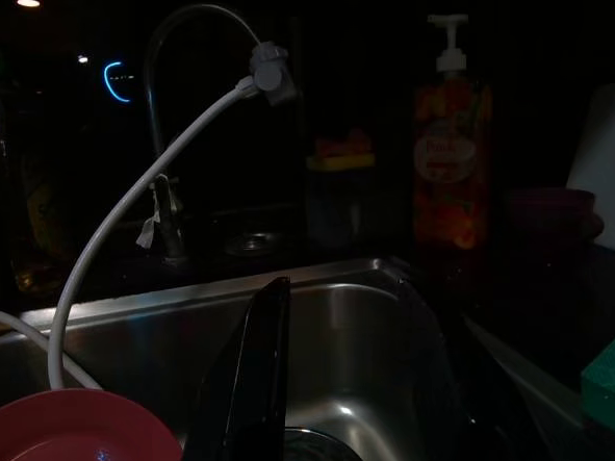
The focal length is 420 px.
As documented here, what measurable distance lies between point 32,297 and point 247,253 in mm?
248

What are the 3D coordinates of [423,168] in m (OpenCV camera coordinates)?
(0.140, -0.076, 0.504)

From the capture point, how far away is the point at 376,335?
0.49 meters

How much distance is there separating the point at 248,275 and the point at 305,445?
201 mm

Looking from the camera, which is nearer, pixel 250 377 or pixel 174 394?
pixel 250 377

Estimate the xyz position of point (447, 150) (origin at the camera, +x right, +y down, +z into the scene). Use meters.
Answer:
(0.161, -0.092, 0.479)

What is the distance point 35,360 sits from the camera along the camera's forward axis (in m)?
0.44

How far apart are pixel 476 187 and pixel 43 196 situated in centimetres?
49.2

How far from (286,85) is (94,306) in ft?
1.05

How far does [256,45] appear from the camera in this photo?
421mm

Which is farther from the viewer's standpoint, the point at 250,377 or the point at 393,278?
the point at 393,278

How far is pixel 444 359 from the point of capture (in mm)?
76

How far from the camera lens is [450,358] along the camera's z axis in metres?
0.07

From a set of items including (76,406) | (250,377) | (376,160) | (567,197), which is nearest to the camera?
(250,377)

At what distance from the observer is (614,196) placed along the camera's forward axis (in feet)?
1.56

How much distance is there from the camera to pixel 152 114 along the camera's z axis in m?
0.49

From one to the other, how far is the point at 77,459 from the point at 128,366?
0.445 ft

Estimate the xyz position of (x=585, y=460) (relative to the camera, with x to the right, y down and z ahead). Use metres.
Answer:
(0.165, 0.137, 0.248)

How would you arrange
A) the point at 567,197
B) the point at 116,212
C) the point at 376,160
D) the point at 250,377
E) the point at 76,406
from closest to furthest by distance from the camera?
the point at 250,377 < the point at 76,406 < the point at 116,212 < the point at 567,197 < the point at 376,160

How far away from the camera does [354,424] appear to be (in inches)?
19.30

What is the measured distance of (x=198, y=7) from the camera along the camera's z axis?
1.413 feet

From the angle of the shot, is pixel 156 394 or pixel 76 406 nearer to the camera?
pixel 76 406

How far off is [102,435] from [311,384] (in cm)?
23.9
